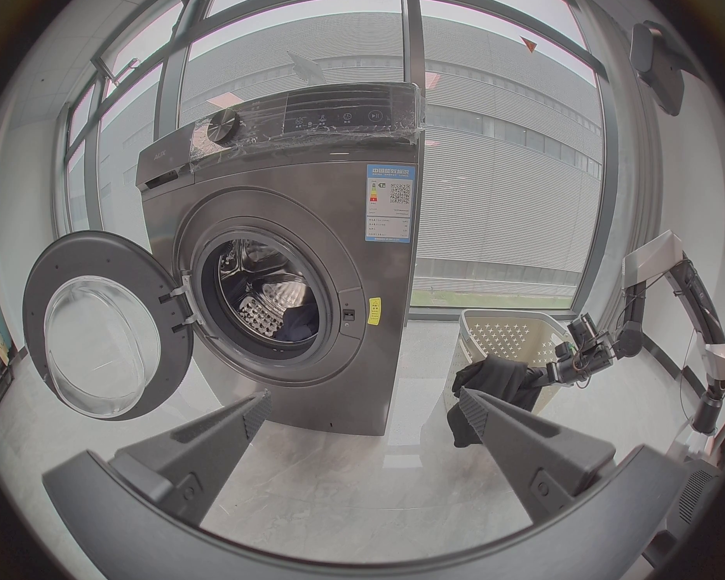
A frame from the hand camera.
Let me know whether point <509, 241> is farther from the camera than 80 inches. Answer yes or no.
No.
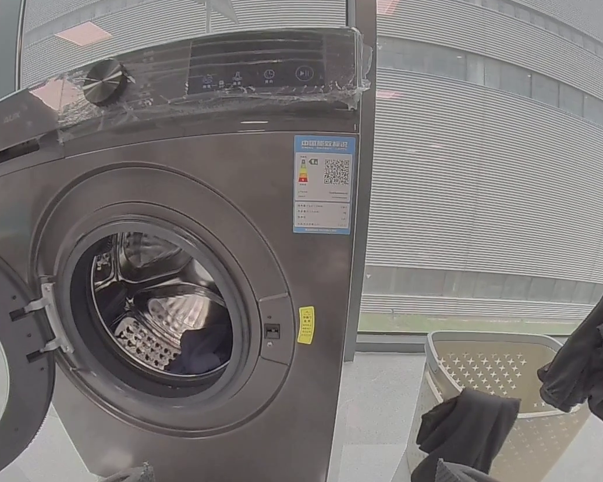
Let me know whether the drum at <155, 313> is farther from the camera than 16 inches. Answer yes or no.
Yes.
